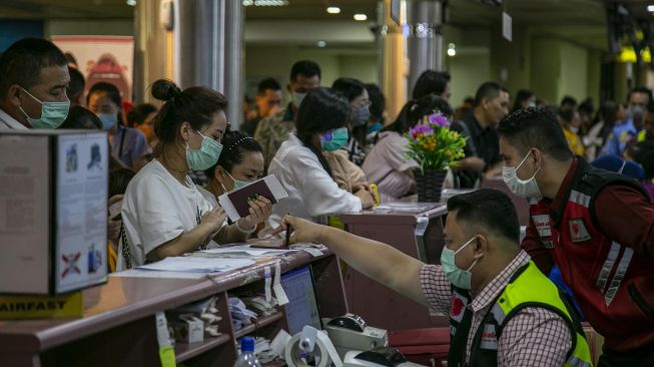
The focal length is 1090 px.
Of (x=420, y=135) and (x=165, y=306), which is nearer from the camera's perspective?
(x=165, y=306)

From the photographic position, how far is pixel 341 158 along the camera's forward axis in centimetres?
603

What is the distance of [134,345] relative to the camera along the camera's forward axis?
3.00m

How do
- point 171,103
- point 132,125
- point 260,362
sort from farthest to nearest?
point 132,125
point 171,103
point 260,362

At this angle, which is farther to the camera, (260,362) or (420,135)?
(420,135)

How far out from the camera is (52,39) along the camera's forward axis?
35.6 feet

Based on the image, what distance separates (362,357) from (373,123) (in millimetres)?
5909

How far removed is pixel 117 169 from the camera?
5527mm

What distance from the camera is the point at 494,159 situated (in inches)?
346

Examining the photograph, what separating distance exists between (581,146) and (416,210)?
8.73 m

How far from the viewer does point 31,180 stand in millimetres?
2566

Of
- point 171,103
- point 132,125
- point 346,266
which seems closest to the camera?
point 171,103

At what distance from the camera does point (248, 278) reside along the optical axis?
3537 millimetres

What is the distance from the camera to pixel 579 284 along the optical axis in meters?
4.14

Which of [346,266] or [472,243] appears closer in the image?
[472,243]

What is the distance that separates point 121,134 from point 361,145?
1.81m

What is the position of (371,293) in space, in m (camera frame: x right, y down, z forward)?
(0.23, 0.57, 5.62)

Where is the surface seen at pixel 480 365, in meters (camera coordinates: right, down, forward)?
(0.49, 0.59, 3.51)

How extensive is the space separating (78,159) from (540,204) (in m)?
2.38

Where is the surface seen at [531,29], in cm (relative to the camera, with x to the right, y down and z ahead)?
(489, -368, 2602)

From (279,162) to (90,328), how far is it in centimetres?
281

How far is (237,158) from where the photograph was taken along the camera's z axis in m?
5.00

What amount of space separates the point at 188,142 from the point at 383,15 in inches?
441
